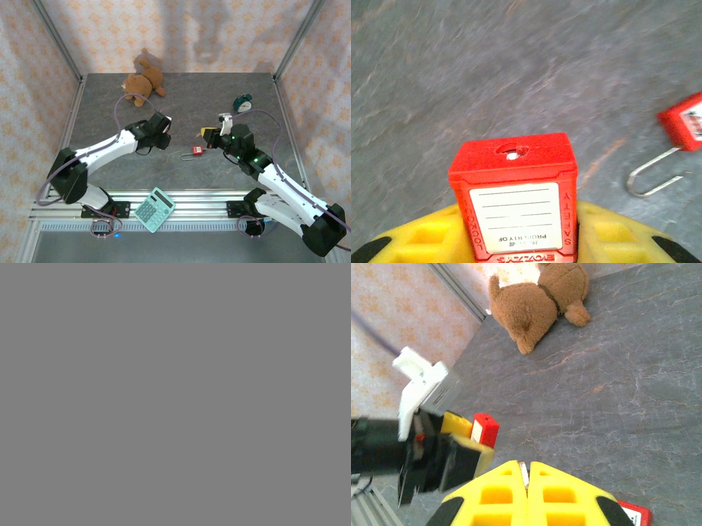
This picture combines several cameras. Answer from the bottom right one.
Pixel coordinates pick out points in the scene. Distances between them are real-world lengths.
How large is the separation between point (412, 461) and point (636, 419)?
277mm

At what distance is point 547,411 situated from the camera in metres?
0.394

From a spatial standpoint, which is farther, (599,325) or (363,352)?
(363,352)

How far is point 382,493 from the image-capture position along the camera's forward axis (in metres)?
0.546

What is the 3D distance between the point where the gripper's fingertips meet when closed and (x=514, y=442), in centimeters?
31.0

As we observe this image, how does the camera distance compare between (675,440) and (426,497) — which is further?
(426,497)

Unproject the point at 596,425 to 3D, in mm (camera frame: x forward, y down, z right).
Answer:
(326, 49, 102)

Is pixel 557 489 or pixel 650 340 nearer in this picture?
pixel 557 489

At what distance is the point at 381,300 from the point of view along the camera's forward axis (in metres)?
0.636

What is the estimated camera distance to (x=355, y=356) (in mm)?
600

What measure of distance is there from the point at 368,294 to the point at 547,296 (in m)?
0.527

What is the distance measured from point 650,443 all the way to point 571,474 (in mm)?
113

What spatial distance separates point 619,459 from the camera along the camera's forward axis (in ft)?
0.919

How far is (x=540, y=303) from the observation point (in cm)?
47.2

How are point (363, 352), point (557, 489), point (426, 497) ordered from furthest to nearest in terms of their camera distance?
point (363, 352)
point (426, 497)
point (557, 489)

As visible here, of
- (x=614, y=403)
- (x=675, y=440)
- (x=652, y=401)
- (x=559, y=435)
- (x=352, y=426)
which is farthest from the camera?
(x=559, y=435)

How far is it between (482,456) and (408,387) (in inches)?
4.10

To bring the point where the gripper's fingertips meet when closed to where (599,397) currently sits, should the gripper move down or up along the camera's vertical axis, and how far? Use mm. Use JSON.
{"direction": "up", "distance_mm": 27}

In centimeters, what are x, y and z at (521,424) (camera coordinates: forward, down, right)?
(41.3, 6.0, -1.4)

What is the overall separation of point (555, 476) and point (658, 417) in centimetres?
26.2

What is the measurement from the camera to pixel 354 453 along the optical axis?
182 mm

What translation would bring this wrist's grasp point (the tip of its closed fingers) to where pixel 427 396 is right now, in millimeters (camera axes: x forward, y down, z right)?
(101, -31, -93)

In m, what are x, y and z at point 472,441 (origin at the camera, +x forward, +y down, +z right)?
(0.244, 0.056, -0.064)

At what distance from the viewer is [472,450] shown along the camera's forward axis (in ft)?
0.735

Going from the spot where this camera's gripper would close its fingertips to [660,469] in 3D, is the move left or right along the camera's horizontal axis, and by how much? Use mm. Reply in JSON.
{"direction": "right", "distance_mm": 154}

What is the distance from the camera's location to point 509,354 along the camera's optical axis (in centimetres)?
58.1

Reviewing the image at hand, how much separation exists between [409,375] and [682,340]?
1.238 ft
